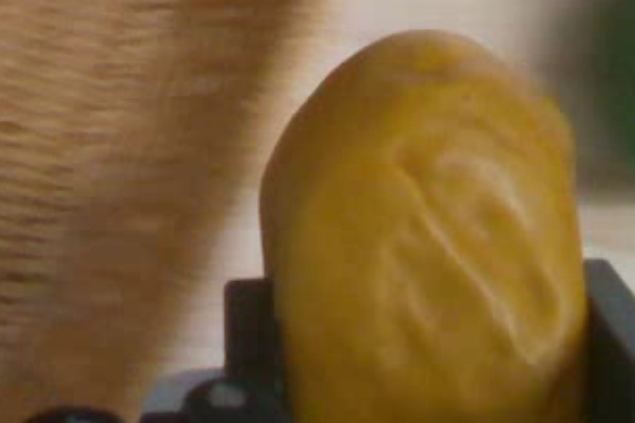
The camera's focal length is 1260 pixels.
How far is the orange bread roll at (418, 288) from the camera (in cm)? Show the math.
Physical span ≈ 4.0 cm
Endpoints: (274, 299), (583, 276)
Apparent span = √((583 − 274)² + (299 − 276)²) = 310 px
Distance = focal length × physical span / apparent span = 1260 × 4.0 / 310 = 16.3 cm
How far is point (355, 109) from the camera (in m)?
0.176
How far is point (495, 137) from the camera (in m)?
0.169
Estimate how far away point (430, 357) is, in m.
0.159
